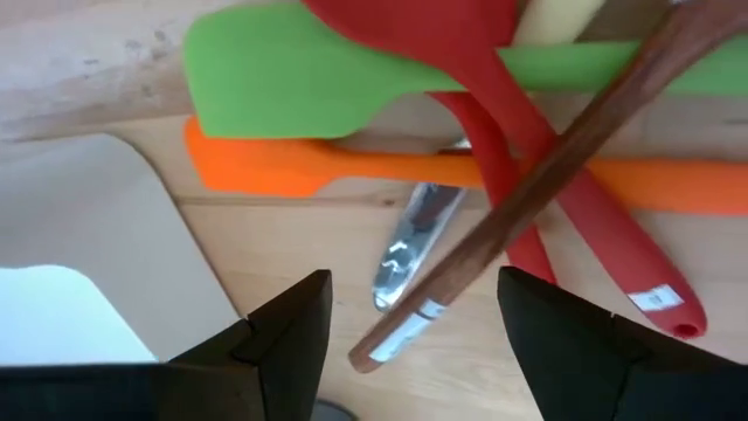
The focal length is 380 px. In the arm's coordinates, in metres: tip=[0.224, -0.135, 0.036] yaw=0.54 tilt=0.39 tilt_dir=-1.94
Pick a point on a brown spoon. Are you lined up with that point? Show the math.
Brown spoon: at (703, 22)
Going straight down, the gripper lands at: (441, 199)
Gap right in the picture ≈ 0.055 m
Gap up in the picture ≈ 0.066 m
Picture right, in the arm's axes = (cos(yaw), sin(yaw)) = (cos(0.54), sin(0.54)) = (0.858, 0.514)
Picture up, in the arm's axes = (-sin(yaw), cos(yaw)) = (-0.514, 0.858)
Move = gap right × picture right + gap up × picture up = 0.055 × (0.858, 0.514) + 0.066 × (-0.514, 0.858) = (0.013, 0.085) m
New position = tip + move = (0.224, -0.135) + (0.013, 0.085) = (0.237, -0.050) m
Distance to move = √(0.013² + 0.085²) = 0.086 m
Lined up (within 0.02 m)? 0.086 ≥ 0.02, so no
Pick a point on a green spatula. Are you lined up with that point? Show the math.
Green spatula: at (286, 82)
Going straight down, the gripper lands at: (441, 199)
Gap right in the picture ≈ -0.045 m
Gap up in the picture ≈ 0.048 m
Picture right, in the arm's axes = (cos(yaw), sin(yaw)) = (cos(0.54), sin(0.54)) = (0.858, 0.514)
Picture up, in the arm's axes = (-sin(yaw), cos(yaw)) = (-0.514, 0.858)
Move = gap right × picture right + gap up × picture up = -0.045 × (0.858, 0.514) + 0.048 × (-0.514, 0.858) = (-0.063, 0.018) m
New position = tip + move = (0.224, -0.135) + (-0.063, 0.018) = (0.161, -0.117) m
Distance to move = √((-0.063)² + 0.018²) = 0.066 m
Lined up (within 0.02 m)? 0.066 ≥ 0.02, so no
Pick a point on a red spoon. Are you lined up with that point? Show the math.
Red spoon: at (435, 30)
Going straight down, the gripper lands at: (441, 199)
Gap right in the picture ≈ -0.001 m
Gap up in the picture ≈ 0.063 m
Picture right, in the arm's axes = (cos(yaw), sin(yaw)) = (cos(0.54), sin(0.54)) = (0.858, 0.514)
Picture up, in the arm's axes = (-sin(yaw), cos(yaw)) = (-0.514, 0.858)
Move = gap right × picture right + gap up × picture up = -0.001 × (0.858, 0.514) + 0.063 × (-0.514, 0.858) = (-0.033, 0.054) m
New position = tip + move = (0.224, -0.135) + (-0.033, 0.054) = (0.191, -0.081) m
Distance to move = √((-0.033)² + 0.054²) = 0.063 m
Lined up (within 0.02 m)? 0.063 ≥ 0.02, so no
